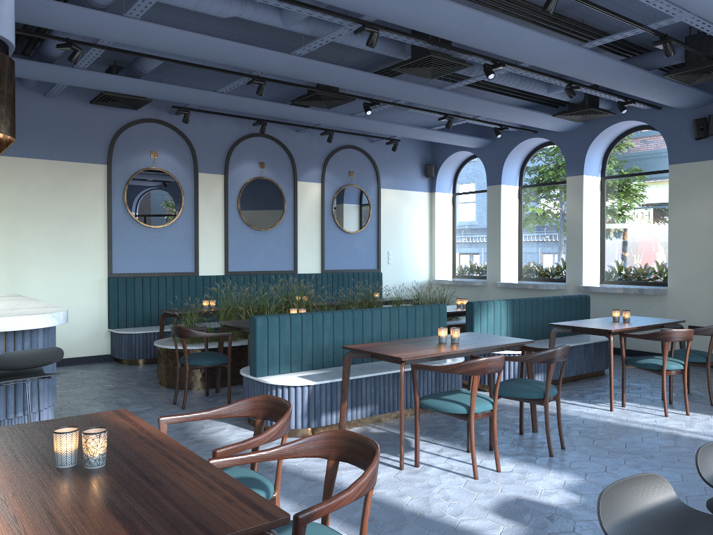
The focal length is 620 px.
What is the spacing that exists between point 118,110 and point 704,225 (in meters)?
7.98

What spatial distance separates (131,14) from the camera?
5233mm

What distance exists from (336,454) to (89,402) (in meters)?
4.61

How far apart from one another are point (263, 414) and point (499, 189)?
8.61 meters

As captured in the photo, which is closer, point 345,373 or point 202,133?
point 345,373

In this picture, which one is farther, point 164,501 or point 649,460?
point 649,460

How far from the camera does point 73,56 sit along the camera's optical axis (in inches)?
230

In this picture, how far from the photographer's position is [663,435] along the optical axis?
4981mm

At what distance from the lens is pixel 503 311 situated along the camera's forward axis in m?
6.89

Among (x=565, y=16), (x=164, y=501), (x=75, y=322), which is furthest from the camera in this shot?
(x=75, y=322)

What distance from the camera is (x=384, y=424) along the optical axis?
529 cm

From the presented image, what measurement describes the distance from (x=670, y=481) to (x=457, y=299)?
4.46m

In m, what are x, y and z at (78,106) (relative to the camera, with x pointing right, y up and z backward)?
(-3.68, 2.13, -8.16)

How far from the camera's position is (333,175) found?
1066 centimetres

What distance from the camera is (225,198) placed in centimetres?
942

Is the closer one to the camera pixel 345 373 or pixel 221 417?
pixel 221 417

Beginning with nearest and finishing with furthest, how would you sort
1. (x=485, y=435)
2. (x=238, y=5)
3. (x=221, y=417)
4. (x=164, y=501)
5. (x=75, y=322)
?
(x=164, y=501) < (x=221, y=417) < (x=485, y=435) < (x=238, y=5) < (x=75, y=322)

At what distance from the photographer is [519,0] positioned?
5.76 m

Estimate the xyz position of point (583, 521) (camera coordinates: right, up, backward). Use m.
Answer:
(1.23, -1.38, -3.36)

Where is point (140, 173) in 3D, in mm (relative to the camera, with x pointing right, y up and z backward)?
(-3022, 1313, -8660)

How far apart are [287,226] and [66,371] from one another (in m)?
4.00

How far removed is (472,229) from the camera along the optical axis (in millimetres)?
11903

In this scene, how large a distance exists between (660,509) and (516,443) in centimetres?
320
